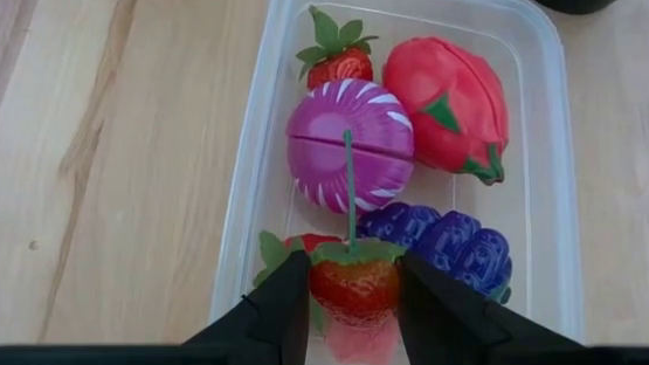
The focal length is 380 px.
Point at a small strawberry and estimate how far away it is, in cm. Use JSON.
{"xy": [335, 60], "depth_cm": 16.7}
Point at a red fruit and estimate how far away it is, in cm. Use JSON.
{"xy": [442, 81], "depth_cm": 15.7}
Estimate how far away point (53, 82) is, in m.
0.182
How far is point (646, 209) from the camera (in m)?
0.203
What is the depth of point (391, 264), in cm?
9.8
